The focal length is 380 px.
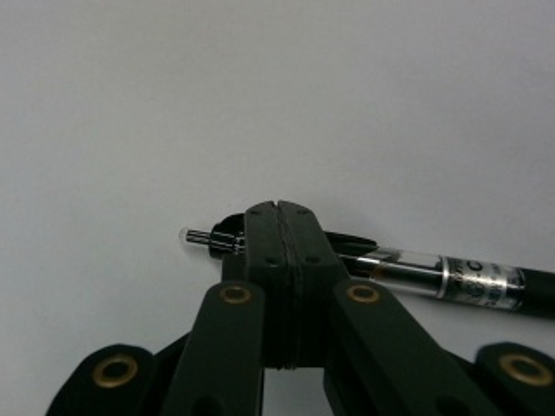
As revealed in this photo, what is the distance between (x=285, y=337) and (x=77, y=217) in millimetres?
95

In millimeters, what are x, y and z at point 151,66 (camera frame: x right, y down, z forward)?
(-55, -62, 160)

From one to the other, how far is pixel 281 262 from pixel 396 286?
3.3 centimetres

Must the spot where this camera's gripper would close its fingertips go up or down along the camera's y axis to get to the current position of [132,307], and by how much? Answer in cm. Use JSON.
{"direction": "down", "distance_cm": 2.4}

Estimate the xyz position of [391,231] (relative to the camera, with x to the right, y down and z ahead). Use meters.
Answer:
(0.035, 0.007, 0.122)

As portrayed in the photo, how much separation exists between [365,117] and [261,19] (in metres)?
0.07

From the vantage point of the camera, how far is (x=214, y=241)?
107mm

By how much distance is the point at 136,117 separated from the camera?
5.86 inches

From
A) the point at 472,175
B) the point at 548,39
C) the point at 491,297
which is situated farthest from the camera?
the point at 548,39

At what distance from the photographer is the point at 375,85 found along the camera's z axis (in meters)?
0.15

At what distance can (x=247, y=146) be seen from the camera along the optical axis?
139 millimetres

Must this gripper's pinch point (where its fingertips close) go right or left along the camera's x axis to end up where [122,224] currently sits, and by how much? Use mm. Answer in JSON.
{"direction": "left", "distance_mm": 54}

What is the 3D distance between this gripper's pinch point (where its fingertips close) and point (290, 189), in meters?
0.02

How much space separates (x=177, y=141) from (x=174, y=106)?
0.02 m

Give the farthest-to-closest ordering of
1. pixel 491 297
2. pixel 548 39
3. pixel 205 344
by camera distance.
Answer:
pixel 548 39 > pixel 491 297 > pixel 205 344

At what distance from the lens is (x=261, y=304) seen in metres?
0.07

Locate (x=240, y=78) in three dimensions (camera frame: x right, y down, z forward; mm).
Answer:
(-15, -53, 153)

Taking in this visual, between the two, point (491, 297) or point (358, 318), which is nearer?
point (358, 318)

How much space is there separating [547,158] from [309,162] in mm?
75

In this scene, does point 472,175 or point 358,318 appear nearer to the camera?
point 358,318

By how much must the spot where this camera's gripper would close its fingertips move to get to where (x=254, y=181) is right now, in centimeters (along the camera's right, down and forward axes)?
(-0.7, -1.8, 2.0)

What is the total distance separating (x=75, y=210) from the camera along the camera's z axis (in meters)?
0.13

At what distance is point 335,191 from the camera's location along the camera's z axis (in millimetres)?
129

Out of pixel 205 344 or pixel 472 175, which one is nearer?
pixel 205 344

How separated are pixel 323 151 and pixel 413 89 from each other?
1.67 inches

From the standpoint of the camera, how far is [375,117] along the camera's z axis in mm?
140

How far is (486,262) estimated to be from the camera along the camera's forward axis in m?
0.12
